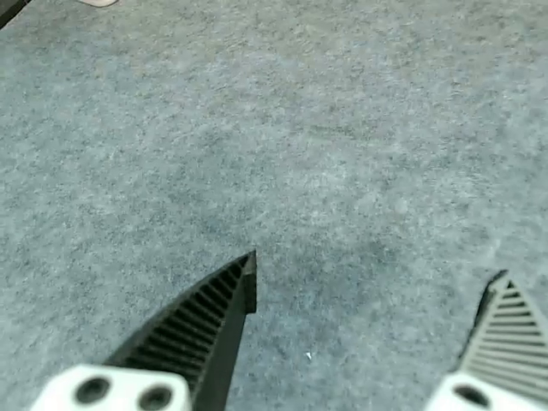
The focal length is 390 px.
What distance separates the grey bench seen at (342,103) from the camera? Answer in a sentence.
=> The camera's distance to the grey bench seen at (342,103) comes out to 22.4 cm.
camera distance: point (106,353) less than point (38,221)?
=> Yes
is point (62,384) behind point (56,330) depth-wise
=> No
